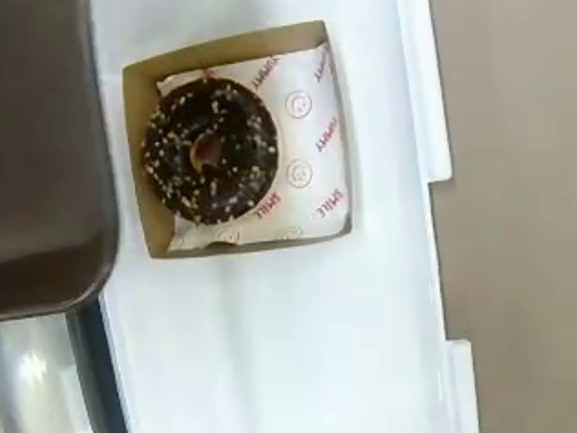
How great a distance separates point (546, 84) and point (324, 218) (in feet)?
0.531

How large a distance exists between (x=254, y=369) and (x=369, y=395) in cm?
8.2

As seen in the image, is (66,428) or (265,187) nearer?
(265,187)

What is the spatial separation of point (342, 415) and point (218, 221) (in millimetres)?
152

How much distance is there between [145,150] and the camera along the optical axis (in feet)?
1.412

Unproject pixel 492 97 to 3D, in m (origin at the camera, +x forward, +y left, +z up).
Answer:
(0.390, -0.124, 0.075)

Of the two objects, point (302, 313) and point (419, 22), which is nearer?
point (419, 22)

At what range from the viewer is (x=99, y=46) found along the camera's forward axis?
1.504 ft

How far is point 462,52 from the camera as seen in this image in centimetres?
39.3

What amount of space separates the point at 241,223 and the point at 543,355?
21.2cm

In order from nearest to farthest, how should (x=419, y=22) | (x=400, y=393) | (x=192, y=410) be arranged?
(x=419, y=22), (x=400, y=393), (x=192, y=410)

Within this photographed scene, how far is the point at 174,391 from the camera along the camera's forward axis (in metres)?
0.469

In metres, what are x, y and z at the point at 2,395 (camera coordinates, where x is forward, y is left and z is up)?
(0.516, 0.247, -0.147)

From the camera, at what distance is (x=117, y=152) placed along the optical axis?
46.6 centimetres

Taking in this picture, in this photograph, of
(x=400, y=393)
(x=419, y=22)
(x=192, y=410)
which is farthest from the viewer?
(x=192, y=410)

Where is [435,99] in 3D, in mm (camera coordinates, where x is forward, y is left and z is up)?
(378, -85, 70)

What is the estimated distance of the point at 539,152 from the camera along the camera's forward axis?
38.4 cm

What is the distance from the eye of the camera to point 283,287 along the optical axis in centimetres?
43.6

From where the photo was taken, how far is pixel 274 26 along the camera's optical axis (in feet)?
1.361

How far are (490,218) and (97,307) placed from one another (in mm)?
246

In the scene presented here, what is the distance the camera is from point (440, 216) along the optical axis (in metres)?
0.406

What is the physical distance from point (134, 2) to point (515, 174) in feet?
0.924

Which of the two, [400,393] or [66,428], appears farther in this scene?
[66,428]
